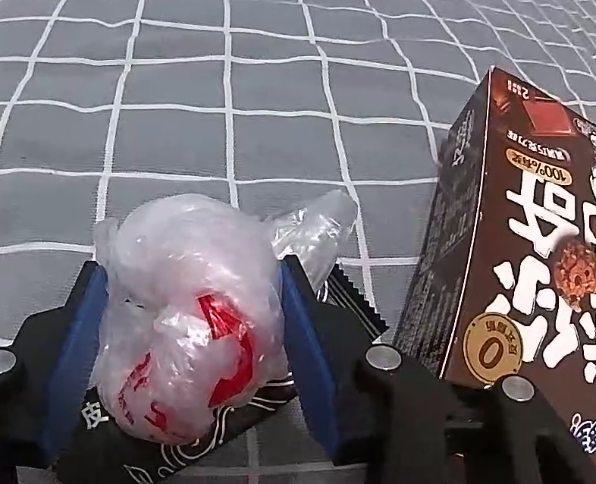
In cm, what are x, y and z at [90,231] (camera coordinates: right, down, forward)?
(-7.2, -0.3, 15.2)

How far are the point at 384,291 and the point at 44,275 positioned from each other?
121 mm

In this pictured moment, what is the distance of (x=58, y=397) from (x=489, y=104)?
0.167 metres

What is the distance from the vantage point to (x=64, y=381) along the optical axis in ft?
0.247

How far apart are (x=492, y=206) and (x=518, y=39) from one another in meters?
0.238

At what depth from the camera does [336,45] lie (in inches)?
9.56

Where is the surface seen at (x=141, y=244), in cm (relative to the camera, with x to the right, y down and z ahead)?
(-3.6, 0.1, 10.4)

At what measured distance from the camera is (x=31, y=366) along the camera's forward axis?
0.238ft

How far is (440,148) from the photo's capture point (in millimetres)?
215

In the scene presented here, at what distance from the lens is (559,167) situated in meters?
0.157

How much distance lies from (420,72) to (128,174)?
0.168 metres

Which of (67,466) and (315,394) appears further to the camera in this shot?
(67,466)

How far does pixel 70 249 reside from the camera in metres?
0.147

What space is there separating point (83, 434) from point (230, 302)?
67mm

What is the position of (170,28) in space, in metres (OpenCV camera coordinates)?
(-0.065, -0.113, 0.222)

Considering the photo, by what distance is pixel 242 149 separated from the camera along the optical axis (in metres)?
0.189

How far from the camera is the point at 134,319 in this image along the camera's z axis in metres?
0.103

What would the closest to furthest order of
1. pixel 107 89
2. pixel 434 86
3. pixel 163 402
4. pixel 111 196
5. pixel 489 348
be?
pixel 163 402
pixel 489 348
pixel 111 196
pixel 107 89
pixel 434 86

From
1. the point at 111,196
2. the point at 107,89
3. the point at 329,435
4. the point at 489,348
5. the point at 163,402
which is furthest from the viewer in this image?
the point at 107,89

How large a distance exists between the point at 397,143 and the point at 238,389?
14.6 centimetres

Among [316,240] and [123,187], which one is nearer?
[316,240]

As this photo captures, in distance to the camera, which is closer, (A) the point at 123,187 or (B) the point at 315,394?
(B) the point at 315,394

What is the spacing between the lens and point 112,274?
10.6cm
